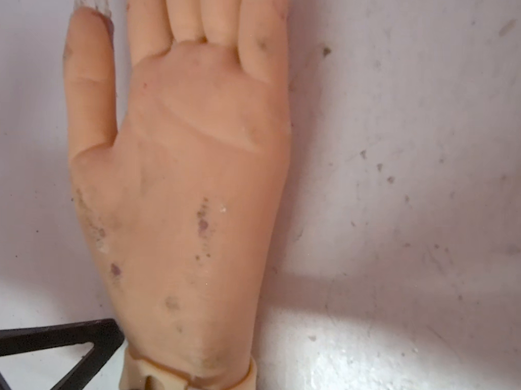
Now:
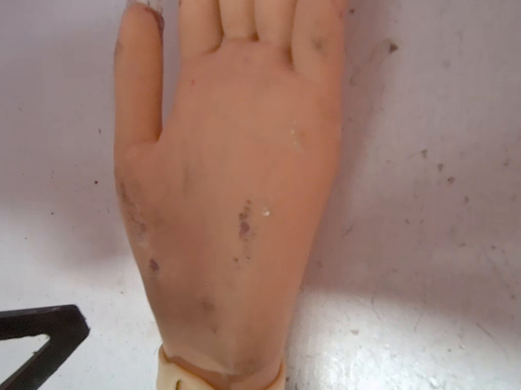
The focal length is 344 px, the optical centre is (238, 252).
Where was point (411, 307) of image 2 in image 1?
[364, 311]
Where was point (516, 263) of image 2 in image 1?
[460, 261]
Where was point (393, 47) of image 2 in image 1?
[326, 50]
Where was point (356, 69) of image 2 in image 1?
[294, 75]
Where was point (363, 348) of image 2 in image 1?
[321, 354]
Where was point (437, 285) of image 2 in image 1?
[386, 287]
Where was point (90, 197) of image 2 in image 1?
[68, 213]
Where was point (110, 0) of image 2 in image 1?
hidden
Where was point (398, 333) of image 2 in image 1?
[353, 338]
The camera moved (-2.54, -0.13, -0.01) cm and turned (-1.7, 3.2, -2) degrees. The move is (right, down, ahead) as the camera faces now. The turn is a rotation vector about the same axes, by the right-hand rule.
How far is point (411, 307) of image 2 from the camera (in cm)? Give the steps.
Match in image 1: (364, 311)
Lens distortion: small
Without the rotation = (364, 311) rotated by (1.7, -3.2, 2) degrees = (340, 303)
Parallax in x = 340 - 411 = -71 px
Pixels from centre = 340 - 238 = 102 px
Depth = (focal length × move right - pixels from centre × move ahead) / parallax = (344 × (-2.54) - 102 × (-0.01)) / (-71) = (-873.76 - (-1.02)) / (-71) = -872.74 / (-71) = 12.3 cm
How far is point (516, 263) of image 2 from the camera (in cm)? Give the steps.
Match in image 1: (460, 261)
Lens distortion: small
Without the rotation = (460, 261) rotated by (1.7, -3.2, 2) degrees = (433, 258)
Parallax in x = 433 - 516 = -83 px
Pixels from centre = 433 - 238 = 195 px
Depth = (focal length × move right - pixels from centre × move ahead) / parallax = (344 × (-2.54) - 195 × (-0.01)) / (-83) = (-873.76 - (-1.95)) / (-83) = -871.81 / (-83) = 10.5 cm
